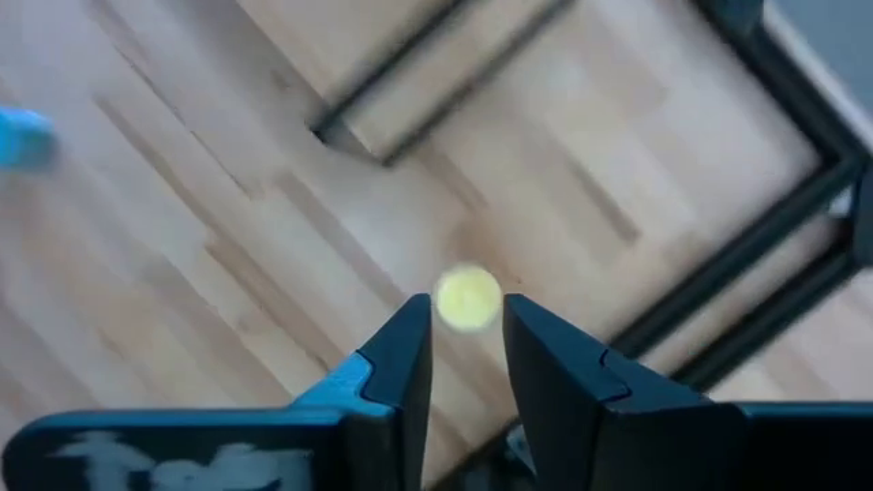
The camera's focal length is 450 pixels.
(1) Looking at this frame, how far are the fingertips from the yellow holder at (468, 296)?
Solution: About 21.9 centimeters straight-line.
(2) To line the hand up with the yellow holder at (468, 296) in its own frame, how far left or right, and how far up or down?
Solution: You'd move 1.4 centimeters to the right and 9.7 centimeters down.
